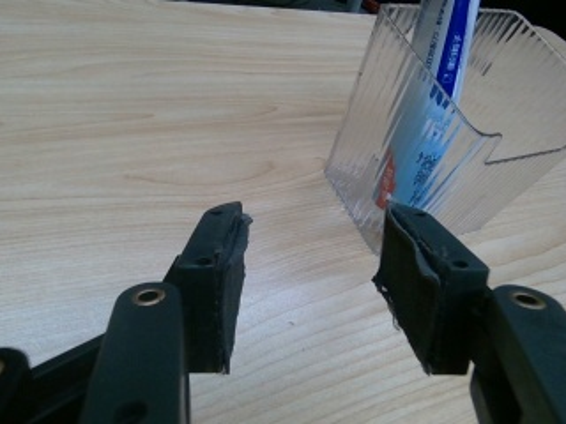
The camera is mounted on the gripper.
### does the tube at (443, 53) sit further than 0.087 m away from the lens
(Y/N)
Y

### How far is the holder at (467, 133) from where the picture was taken? A rough figure will do.
approximately 0.16 m

### Which is the far one, the spot at pixel (519, 45) or the spot at pixel (206, 239)?
the spot at pixel (519, 45)

### The spot at pixel (175, 244) and the spot at pixel (439, 80): which is further from the camera?
the spot at pixel (175, 244)

